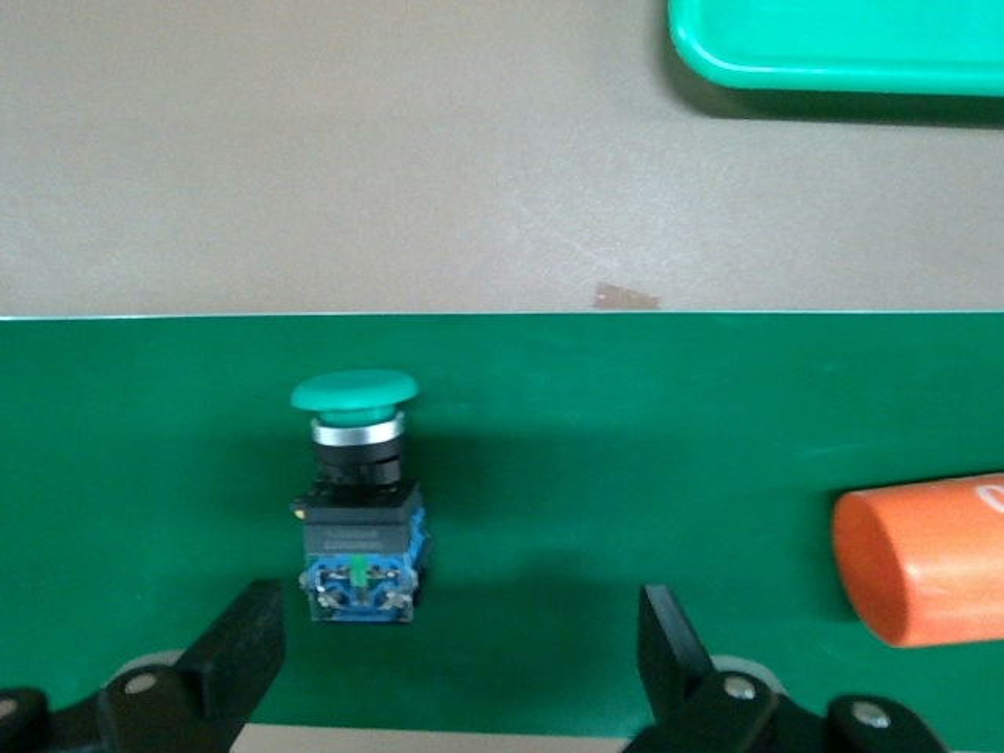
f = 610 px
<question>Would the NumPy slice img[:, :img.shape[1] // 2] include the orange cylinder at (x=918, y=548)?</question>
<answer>No</answer>
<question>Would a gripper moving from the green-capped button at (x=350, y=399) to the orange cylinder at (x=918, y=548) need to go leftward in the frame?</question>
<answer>No</answer>
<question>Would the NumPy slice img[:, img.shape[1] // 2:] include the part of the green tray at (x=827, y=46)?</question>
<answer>Yes</answer>
